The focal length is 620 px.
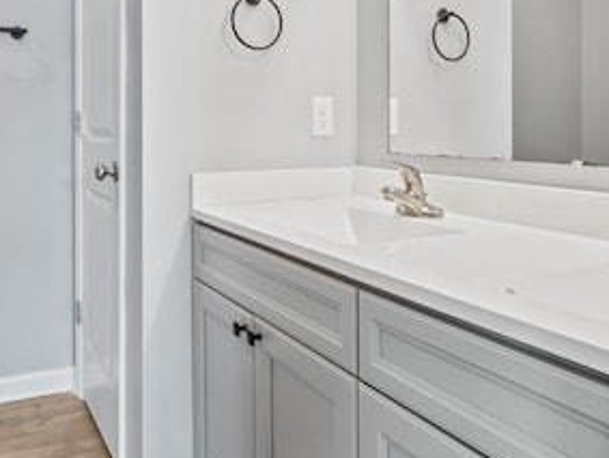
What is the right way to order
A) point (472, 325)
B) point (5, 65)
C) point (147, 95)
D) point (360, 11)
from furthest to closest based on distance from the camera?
point (5, 65), point (360, 11), point (147, 95), point (472, 325)

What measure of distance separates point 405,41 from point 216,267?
0.85 meters

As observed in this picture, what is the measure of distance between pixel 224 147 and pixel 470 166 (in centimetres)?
67

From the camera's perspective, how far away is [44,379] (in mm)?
2606

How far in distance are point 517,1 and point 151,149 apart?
100 cm

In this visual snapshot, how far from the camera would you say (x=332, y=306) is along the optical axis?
3.92 ft

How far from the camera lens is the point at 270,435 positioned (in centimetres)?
144

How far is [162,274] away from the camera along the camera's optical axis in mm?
1742

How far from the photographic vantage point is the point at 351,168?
6.58 feet

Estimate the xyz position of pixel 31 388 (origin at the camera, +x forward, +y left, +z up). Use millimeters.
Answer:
(2583, 1125, -637)

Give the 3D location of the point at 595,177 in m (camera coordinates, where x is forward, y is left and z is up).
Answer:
(1.40, -0.61, 0.12)

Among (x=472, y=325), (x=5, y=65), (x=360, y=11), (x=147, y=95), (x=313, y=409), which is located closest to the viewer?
(x=472, y=325)

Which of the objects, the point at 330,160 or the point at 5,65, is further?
the point at 5,65

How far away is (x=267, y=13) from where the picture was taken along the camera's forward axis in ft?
5.82

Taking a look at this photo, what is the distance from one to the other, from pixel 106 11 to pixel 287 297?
125 centimetres

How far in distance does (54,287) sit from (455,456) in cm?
205

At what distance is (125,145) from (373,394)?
40.7 inches

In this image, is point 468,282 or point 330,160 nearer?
point 468,282

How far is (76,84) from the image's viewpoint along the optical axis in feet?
8.03

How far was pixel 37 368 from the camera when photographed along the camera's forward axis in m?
2.60

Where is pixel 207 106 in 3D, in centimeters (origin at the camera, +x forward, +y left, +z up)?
(172, 28, 35)

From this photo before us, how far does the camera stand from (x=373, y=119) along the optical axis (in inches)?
76.5
